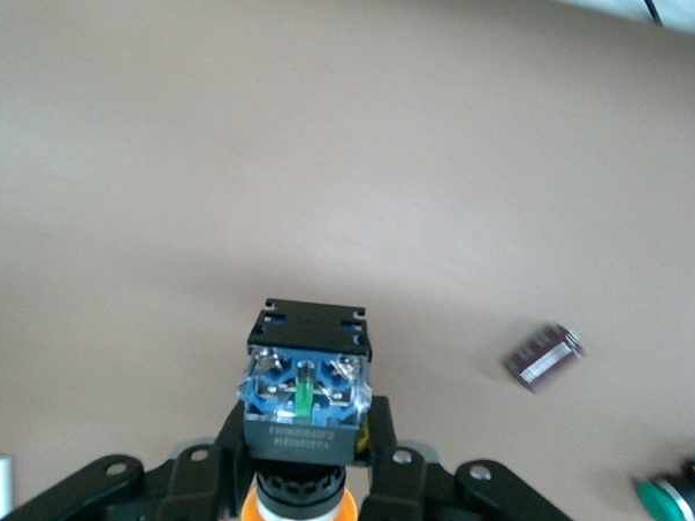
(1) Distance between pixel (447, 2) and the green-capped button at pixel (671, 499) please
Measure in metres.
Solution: That's roughly 0.420 metres.
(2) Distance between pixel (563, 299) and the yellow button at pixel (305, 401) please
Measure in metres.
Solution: That's roughly 0.288 metres.
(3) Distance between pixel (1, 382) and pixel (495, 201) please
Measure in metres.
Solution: That's roughly 0.454 metres.
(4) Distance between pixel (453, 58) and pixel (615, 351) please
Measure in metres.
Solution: That's roughly 0.269 metres.
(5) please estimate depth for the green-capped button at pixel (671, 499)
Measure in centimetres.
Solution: Its depth is about 32.7 centimetres.
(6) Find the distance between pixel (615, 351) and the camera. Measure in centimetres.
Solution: 35.2 centimetres, roughly.
